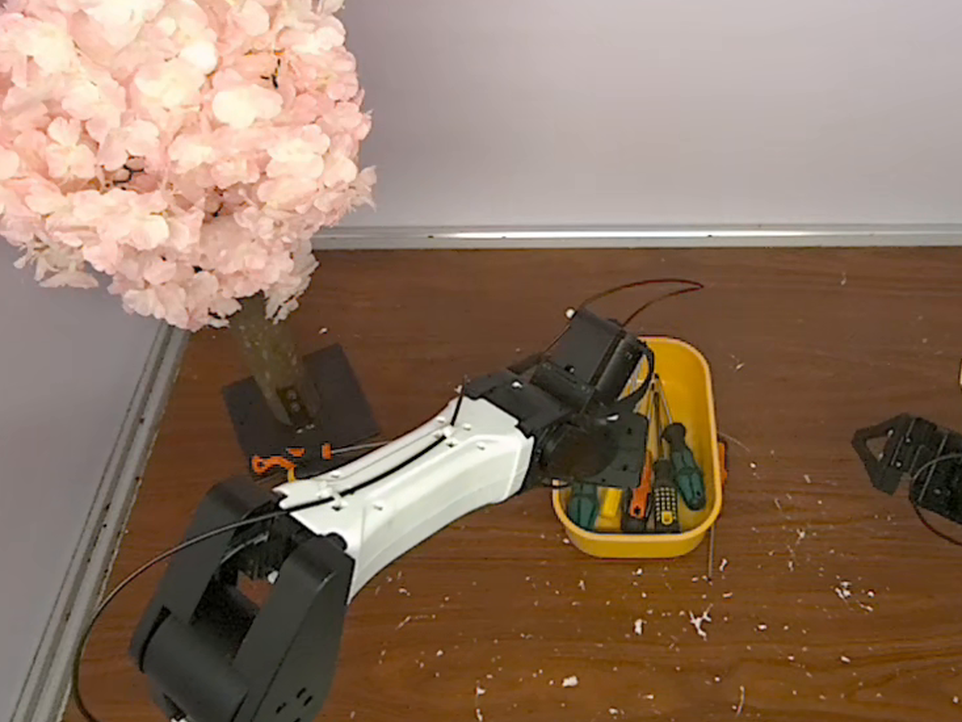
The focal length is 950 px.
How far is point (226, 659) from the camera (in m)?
0.490
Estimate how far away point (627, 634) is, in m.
0.901
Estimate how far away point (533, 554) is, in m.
0.965
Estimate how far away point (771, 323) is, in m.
1.141
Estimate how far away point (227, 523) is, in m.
0.489
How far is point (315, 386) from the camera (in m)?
1.070
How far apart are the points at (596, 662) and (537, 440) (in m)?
0.342
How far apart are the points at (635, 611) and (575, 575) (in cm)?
6.9
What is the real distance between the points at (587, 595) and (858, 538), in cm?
28.2
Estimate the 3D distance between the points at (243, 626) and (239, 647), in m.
0.027
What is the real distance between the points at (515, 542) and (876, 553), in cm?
36.3
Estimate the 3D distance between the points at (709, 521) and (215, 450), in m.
0.542
